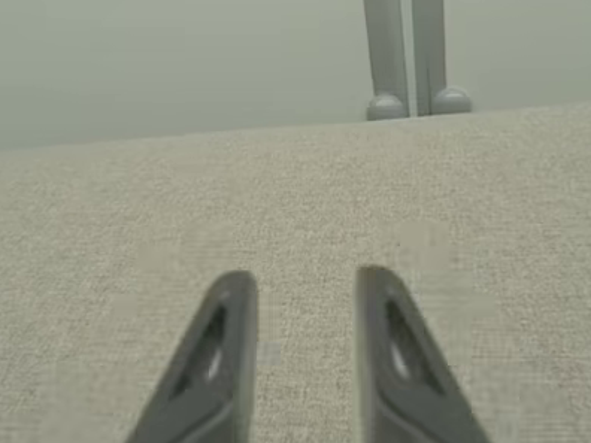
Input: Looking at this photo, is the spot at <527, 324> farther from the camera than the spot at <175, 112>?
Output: No.
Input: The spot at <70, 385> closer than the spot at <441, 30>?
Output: Yes.
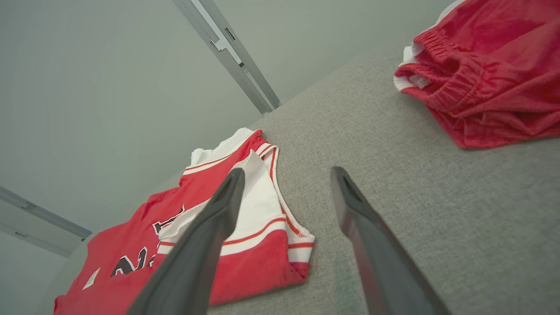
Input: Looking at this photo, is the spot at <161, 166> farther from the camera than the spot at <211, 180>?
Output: Yes.
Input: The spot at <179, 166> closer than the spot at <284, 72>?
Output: No.
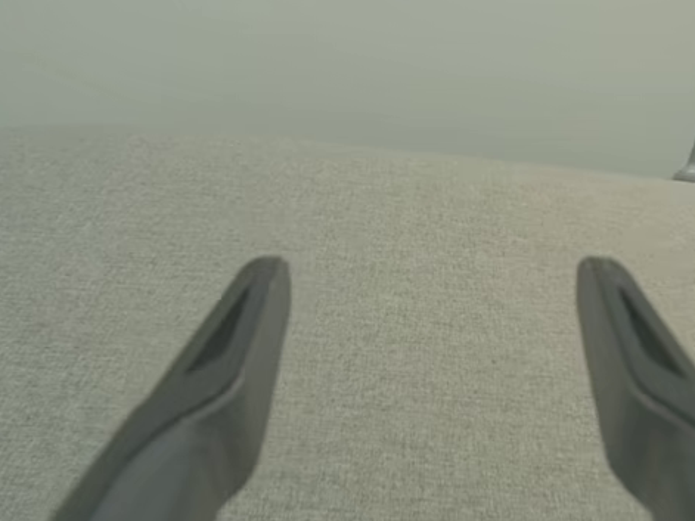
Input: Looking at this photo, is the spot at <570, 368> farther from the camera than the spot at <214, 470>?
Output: Yes.
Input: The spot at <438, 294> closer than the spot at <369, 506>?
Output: No.
